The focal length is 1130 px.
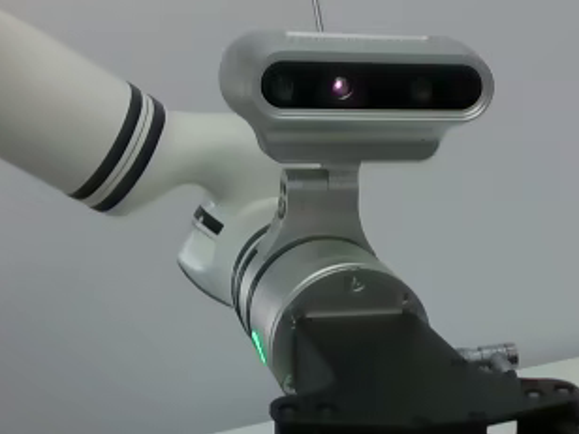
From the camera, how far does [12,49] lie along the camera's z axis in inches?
19.14

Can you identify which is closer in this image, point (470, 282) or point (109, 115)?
point (109, 115)

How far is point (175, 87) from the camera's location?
85.3cm

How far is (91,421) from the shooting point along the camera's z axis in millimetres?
887

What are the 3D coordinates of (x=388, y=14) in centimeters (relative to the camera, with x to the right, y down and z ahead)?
(7.4, -15.1, 85.8)

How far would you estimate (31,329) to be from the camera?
0.878m

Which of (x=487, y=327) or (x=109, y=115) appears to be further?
(x=487, y=327)

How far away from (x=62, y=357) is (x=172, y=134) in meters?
0.393

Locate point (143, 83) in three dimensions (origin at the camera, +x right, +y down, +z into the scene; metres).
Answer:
(-0.106, -0.097, 0.852)

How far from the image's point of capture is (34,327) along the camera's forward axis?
877 millimetres

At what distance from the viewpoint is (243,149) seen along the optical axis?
548 mm

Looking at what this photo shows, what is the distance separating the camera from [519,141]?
87.5cm

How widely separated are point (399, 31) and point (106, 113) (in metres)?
0.395

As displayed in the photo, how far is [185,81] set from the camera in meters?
0.853

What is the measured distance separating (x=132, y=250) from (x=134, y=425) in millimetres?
138

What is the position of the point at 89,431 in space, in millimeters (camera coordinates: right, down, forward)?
(-156, 167, 889)

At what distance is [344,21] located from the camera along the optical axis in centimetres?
85.7

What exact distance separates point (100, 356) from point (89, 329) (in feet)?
0.073

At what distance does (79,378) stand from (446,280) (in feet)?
0.964

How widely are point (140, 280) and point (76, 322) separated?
58 millimetres
